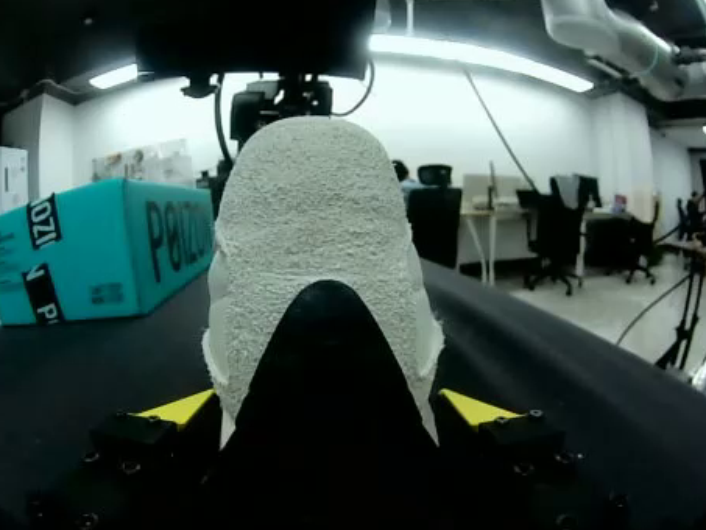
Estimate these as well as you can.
Operator: Please report the distance between the lens and the spot at 536,229.
Robot: 2.81 m.
Operator: If you measured straight from the spot at 67,349 to the spot at 340,89 with a ruler, what would you get?
Robot: 3.37 m.
Operator: Give me the depth of the spot at 354,56.
Robot: 0.12 m.
Operator: How far does the camera sit from the spot at 142,151?
Robot: 2.76 m.
Operator: Please compute the straight-line distance between the spot at 354,56 and the spot at 142,122.
Robot: 3.71 m.
Operator: 0.1 m — is the spot at 67,349 closer than that to the camera? (Y/N)
Robot: N.
